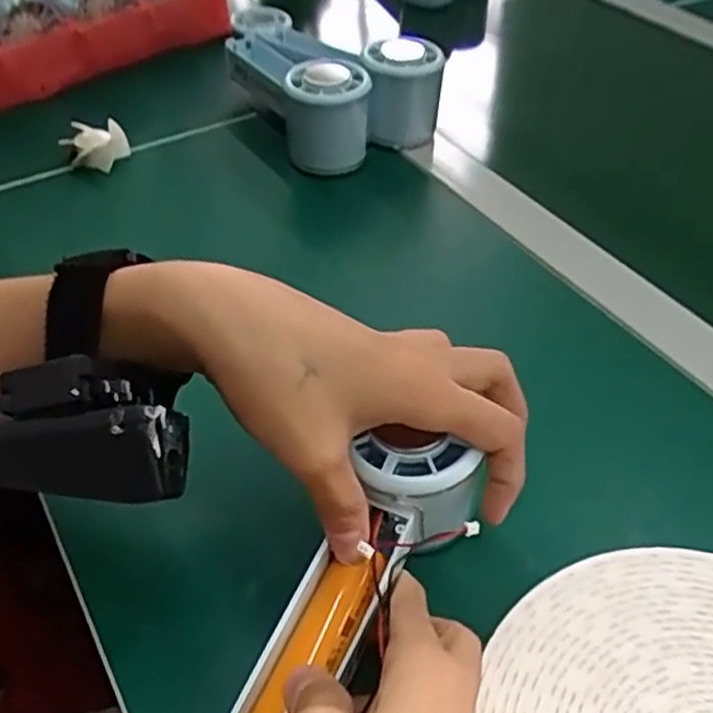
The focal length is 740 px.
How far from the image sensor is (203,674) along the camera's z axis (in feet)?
0.89

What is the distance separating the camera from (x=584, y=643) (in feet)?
0.85

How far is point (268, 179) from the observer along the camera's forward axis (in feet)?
1.67

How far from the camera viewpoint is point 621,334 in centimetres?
41.5

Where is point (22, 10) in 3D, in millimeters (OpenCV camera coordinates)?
(-254, -262, 560)

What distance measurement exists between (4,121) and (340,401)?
1.382 ft

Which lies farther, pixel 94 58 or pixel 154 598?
pixel 94 58

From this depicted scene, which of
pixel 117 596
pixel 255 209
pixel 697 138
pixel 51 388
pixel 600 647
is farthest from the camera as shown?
pixel 697 138

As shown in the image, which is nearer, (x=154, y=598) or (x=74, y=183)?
(x=154, y=598)

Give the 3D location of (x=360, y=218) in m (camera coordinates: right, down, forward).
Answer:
(0.003, -0.092, 0.494)

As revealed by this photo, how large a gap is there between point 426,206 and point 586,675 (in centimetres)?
32.0

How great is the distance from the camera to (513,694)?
24.8 cm

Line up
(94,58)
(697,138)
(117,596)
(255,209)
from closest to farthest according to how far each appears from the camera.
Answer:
(117,596) → (255,209) → (94,58) → (697,138)

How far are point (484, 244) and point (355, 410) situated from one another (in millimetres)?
262

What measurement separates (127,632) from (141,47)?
1.595ft

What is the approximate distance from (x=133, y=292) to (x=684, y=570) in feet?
0.74

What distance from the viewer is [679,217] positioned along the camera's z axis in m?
0.84

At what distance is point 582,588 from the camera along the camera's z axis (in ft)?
0.90

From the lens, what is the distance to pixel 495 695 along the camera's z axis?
0.25m

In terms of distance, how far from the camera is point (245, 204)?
0.51 metres

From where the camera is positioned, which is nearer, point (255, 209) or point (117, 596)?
point (117, 596)

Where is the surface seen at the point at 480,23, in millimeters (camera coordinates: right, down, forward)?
(130, -351, 778)

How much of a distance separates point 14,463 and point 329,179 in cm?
31.9
